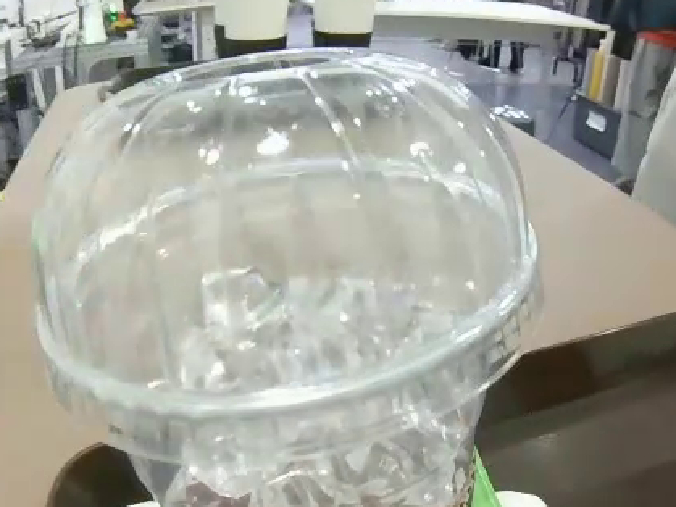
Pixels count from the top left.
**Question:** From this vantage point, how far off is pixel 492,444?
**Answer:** approx. 25.1 centimetres

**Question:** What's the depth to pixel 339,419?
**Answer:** approx. 7.7 centimetres

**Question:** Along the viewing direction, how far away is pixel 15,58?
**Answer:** approx. 215.2 centimetres

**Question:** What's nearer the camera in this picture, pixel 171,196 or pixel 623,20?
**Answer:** pixel 171,196

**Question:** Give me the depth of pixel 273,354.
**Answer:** approx. 7.8 centimetres

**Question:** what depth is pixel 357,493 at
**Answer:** approx. 8.4 centimetres

